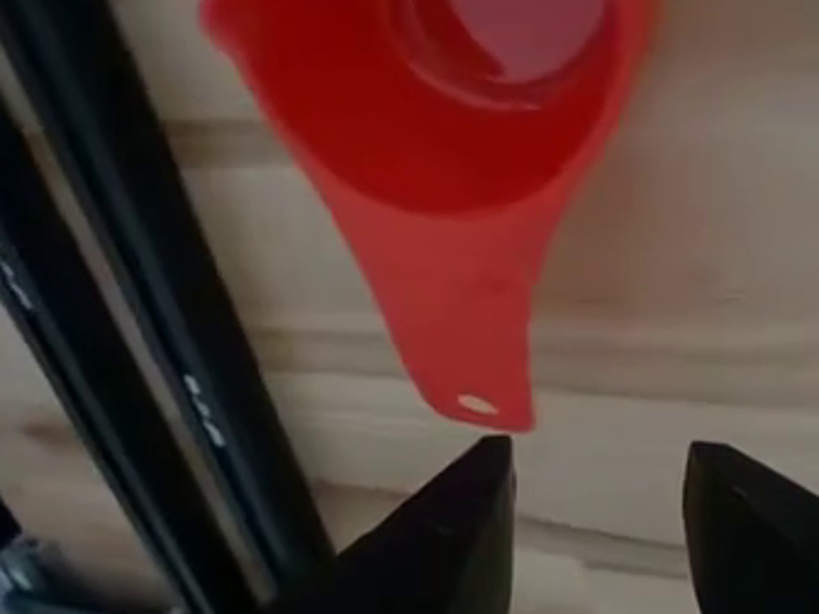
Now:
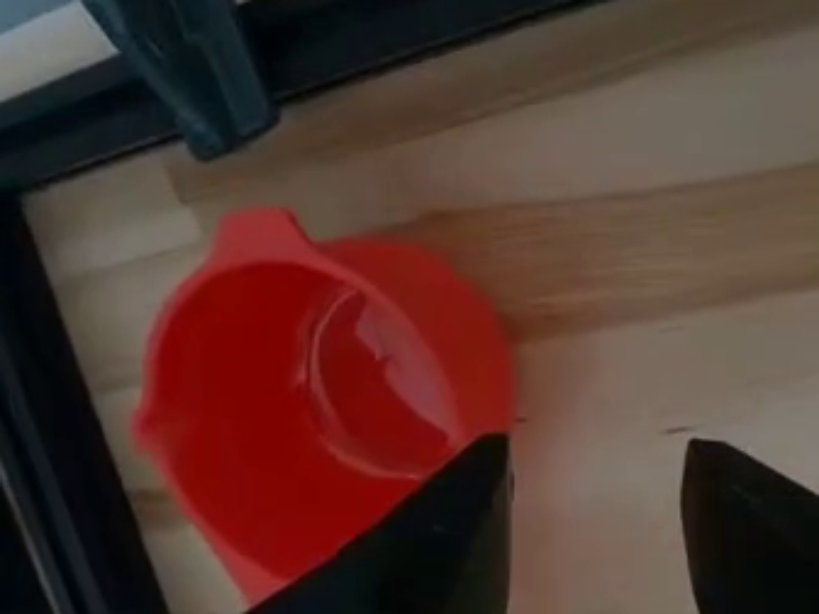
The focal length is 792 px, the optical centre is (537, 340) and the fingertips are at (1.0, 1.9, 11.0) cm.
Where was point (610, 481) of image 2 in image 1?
[736, 127]
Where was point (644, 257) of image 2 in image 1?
out of view
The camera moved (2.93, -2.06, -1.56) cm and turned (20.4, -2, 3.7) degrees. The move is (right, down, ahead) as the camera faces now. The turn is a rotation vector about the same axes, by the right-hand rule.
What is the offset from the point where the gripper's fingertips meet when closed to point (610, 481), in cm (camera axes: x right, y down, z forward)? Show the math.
Same point in image 1: (736, 127)
Lens distortion: small
Corrected for the turn = (736, 127) rotated by (-20.4, 2, -3.7) degrees = (754, 400)
Shift in x = 754 - 610 = 144 px
Pixels from centre = 754 - 537 = 217 px
Depth = (focal length × move right - pixels from centre × move ahead) / shift = (792 × 2.93 - 217 × (-1.56)) / 144 = (2320.56 - (-338.52)) / 144 = 2659.08 / 144 = 18.5 cm
Right of the camera = (x - centre x) × depth / focal length = (610 - 537) × 18.5 / 792 = 1.7 cm
Down from the camera = (y - centre y) × depth / focal length = (481 - 340) × 18.5 / 792 = 3.3 cm
Offset = (right, down, depth) - fingertips = (1.7, 3.3, 18.5) - (1.0, 1.9, 11.0) = (0.7, 1.4, 7.5) cm
Between the fingers? no
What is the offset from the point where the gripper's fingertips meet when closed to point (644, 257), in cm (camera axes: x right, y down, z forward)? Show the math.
Same point in image 1: out of view, so can't triangulate
Estimated depth ≈ 17.0 cm
Right of the camera = (x - centre x) × depth / focal length = (644 - 537) × 17.0 / 792 = 2.3 cm
Down from the camera = (y - centre y) × depth / focal length = (257 - 340) × 17.0 / 792 = -1.8 cm
Offset = (right, down, depth) - fingertips = (2.3, -1.8, 17.0) - (1.0, 1.9, 11.0) = (1.3, -3.7, 6.0) cm
Between the fingers? no
